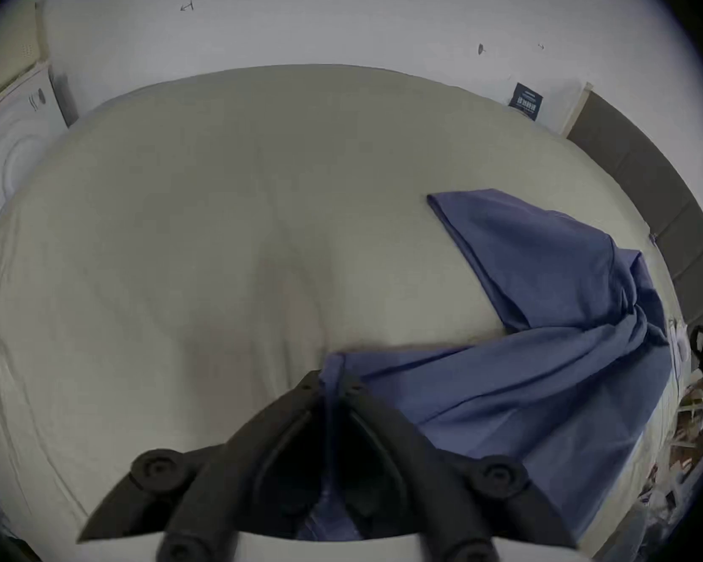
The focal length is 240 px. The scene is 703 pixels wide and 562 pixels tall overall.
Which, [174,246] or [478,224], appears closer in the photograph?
[174,246]

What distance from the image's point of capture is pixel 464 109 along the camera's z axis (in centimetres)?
41.5

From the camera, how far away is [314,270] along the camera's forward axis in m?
0.152

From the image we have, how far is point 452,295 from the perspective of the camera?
0.159 meters

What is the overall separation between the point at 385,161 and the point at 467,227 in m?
0.108

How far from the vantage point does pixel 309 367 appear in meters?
0.123

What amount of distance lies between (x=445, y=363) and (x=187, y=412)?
0.486 feet

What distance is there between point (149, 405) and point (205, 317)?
0.066 m

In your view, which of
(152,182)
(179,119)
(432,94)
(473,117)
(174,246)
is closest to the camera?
(174,246)

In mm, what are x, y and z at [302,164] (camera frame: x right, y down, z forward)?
(-45, -109, 205)

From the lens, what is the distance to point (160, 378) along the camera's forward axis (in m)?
0.102

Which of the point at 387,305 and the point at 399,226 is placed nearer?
the point at 387,305

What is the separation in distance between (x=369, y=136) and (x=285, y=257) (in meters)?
0.197

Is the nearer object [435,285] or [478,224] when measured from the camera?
[435,285]

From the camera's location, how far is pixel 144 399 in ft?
0.304

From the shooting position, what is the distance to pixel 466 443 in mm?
110

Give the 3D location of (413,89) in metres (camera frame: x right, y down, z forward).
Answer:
(0.155, -0.444, 0.431)

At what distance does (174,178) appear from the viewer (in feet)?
0.585

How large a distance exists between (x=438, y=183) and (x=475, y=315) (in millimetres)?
141

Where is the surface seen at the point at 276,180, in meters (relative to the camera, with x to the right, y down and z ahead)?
(-0.064, -0.087, 0.189)

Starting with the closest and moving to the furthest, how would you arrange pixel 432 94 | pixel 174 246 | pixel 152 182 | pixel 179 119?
pixel 174 246 < pixel 152 182 < pixel 179 119 < pixel 432 94

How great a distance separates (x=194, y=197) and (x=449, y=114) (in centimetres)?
44.8

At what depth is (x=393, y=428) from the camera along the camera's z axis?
0.067 meters
